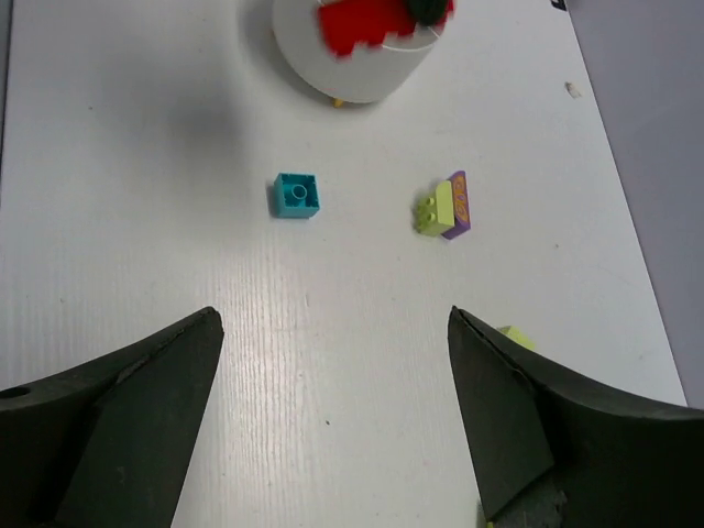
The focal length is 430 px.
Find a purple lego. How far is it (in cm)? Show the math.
Location: (460, 198)
Opposite edges: (455, 236), (462, 171)
Apparent size = √((462 − 455)² + (236 − 171)²) = 65 px
Physical size ≈ 6.6 cm
Distance = focal length × physical size ÷ apparent size = 430 × 6.6 ÷ 65 = 43.7 cm
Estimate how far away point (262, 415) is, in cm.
31.8
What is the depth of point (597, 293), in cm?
51.9
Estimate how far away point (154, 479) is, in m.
0.101
